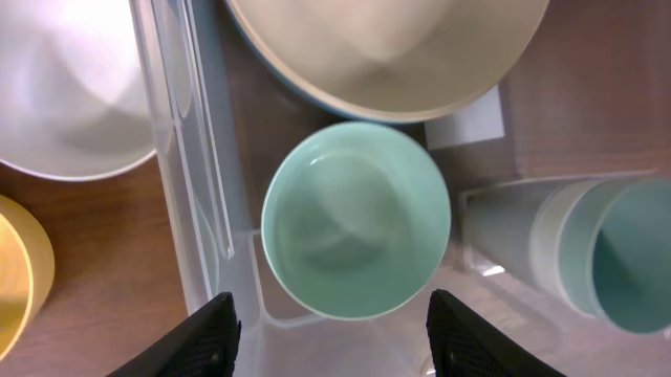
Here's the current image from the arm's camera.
Query: Counting objects from the left edge of the photo, would the mint cup at 615,235 be counted before the green cup at 354,218?
Result: No
Query: From the camera's spot, on which side of the mint cup at 615,235 should I tell someone to look for the green cup at 354,218, left or right?
Result: Left
